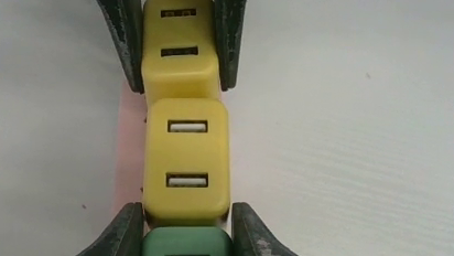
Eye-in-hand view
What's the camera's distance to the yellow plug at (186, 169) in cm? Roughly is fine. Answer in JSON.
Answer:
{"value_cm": 14}
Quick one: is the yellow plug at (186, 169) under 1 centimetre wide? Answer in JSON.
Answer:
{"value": false}
